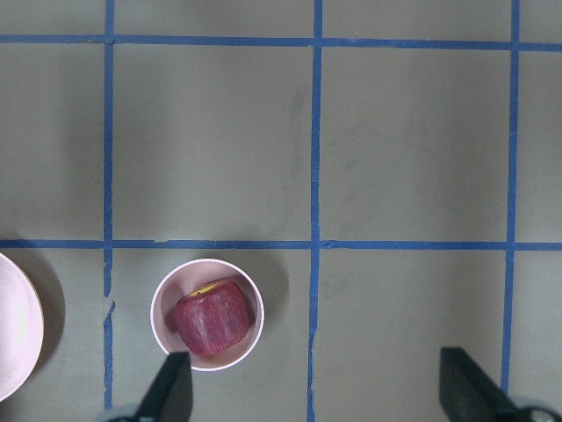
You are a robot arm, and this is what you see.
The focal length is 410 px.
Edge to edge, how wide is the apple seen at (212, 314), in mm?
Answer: Probably around 79 mm.
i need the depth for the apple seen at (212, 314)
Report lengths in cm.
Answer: About 43.4 cm.
